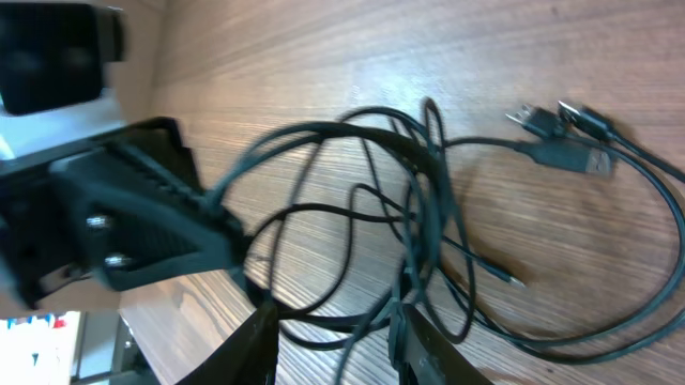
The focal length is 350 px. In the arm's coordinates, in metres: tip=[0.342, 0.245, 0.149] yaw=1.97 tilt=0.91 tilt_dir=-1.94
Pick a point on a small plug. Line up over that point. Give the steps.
Small plug: pixel (538, 121)
Going straight down, the gripper lands at: (518, 278)
Offset right in the picture: about 0.021 m
Offset up in the picture: about 0.093 m
Picture right, in the arm's axes = (cos(yaw), sin(yaw)) = (cos(1.97), sin(1.97)) = (-0.389, 0.921)
Picture up, in the arm's axes = (-sin(yaw), cos(yaw)) = (-0.921, -0.389)
Move = offset right * picture right + offset up * picture up = 0.021 * (-0.389, 0.921) + 0.093 * (-0.921, -0.389) = (-0.094, -0.017) m
Goal = tip + move = (0.342, 0.245) + (-0.094, -0.017) = (0.248, 0.228) m
Distance to move = sqrt((-0.094)^2 + (-0.017)^2) = 0.096 m
Already lined up (within 0.02 m)? 0.096 >= 0.02, so no
